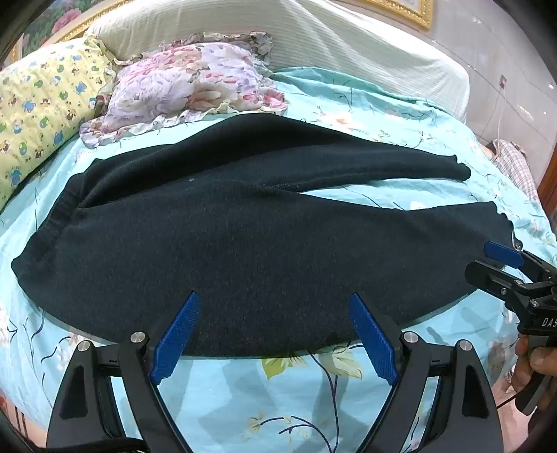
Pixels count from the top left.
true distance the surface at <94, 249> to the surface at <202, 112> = 335 mm
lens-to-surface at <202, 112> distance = 363 mm
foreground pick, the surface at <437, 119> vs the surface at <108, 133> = the surface at <108, 133>
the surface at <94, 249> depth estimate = 151 mm
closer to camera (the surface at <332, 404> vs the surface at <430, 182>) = the surface at <332, 404>
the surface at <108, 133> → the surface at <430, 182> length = 612 mm
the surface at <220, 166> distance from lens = 252 mm
